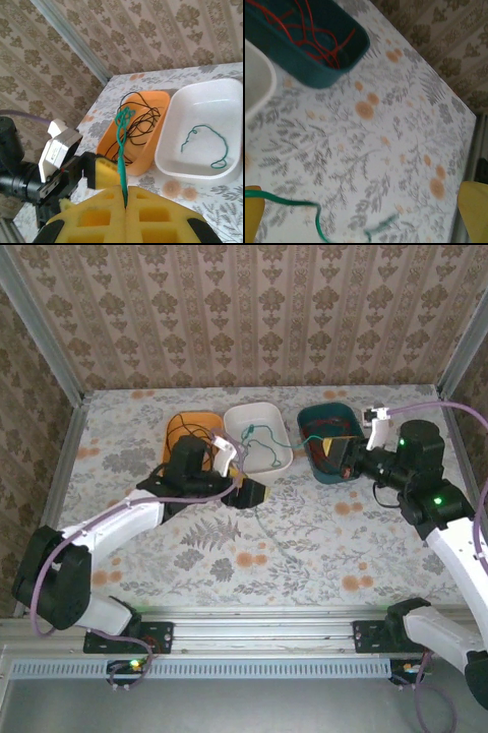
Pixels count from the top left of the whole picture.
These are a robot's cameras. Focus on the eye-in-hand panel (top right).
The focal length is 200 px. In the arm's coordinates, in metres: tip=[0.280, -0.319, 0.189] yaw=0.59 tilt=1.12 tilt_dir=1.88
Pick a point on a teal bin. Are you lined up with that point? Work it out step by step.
Teal bin: pixel (319, 71)
Spot straight below the gripper: (283, 228)
Gap right in the image ≈ -0.002 m
Gap up in the image ≈ 0.188 m
Image right, in the arm's axes = (cos(yaw), sin(yaw)) = (cos(0.59), sin(0.59)) = (0.831, 0.556)
Image up, in the arm's axes = (-sin(yaw), cos(yaw)) = (-0.556, 0.831)
Move = gap right × image right + gap up × image up = -0.002 × (0.831, 0.556) + 0.188 × (-0.556, 0.831) = (-0.106, 0.155) m
Target = tip + move = (0.280, -0.319) + (-0.106, 0.155) = (0.174, -0.164) m
Length of the move = √((-0.106)² + 0.155²) = 0.188 m
Lined up (within 0.02 m)? 0.188 ≥ 0.02, so no
